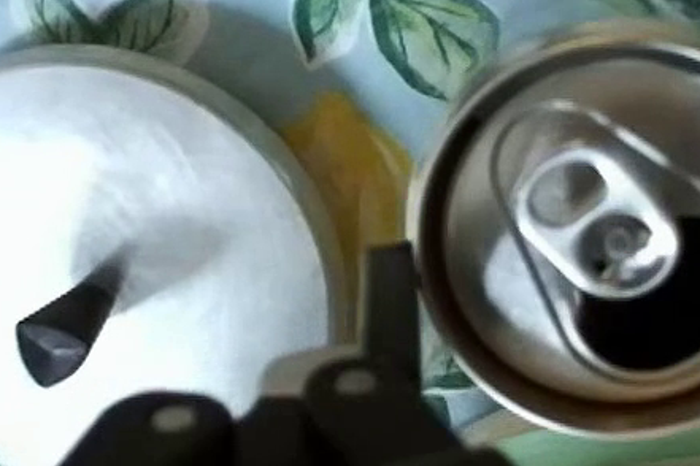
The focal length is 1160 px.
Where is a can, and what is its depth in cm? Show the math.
Location: (618, 195)
Opposite edges: (571, 31), (671, 428)
Size in pixels = √((671 - 571)² + (428 - 31)²) = 409 px
Real size ≈ 5.6 cm
Depth = focal length × real size / size in pixels = 1160 × 5.6 / 409 = 15.9 cm
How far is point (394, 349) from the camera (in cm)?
13.2
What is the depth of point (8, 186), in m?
0.351
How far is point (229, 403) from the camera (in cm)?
36.6
